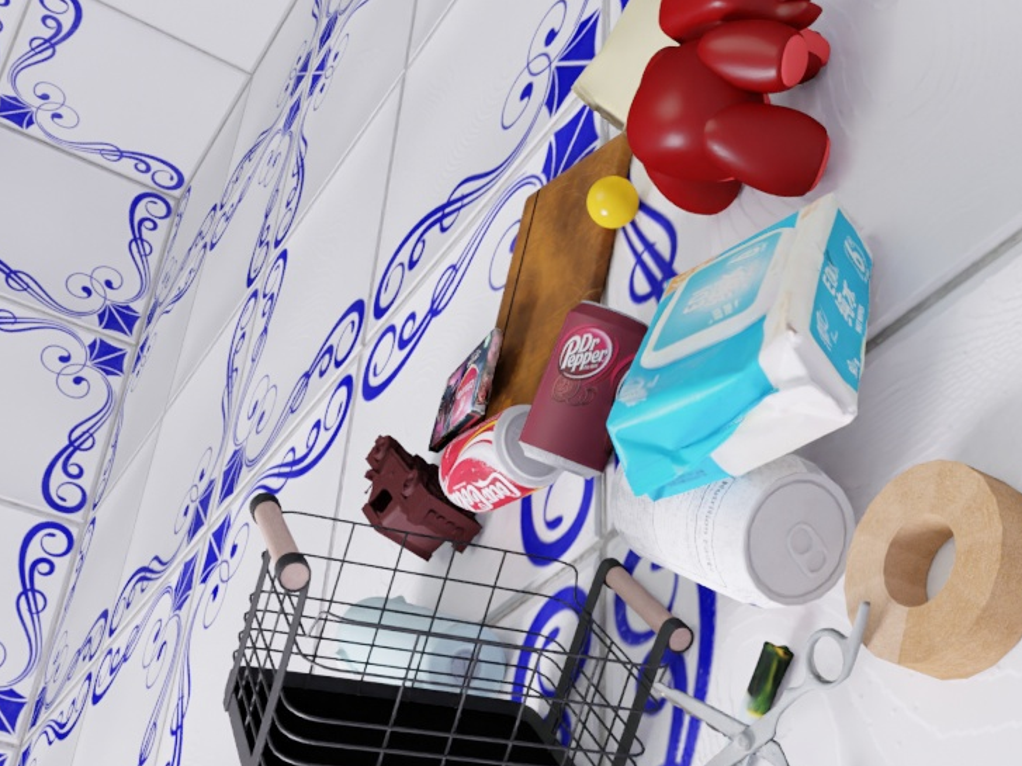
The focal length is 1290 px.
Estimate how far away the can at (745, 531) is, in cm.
68.3
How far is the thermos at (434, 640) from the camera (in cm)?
98.6
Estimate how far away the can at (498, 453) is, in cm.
97.3
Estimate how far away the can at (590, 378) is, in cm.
89.3
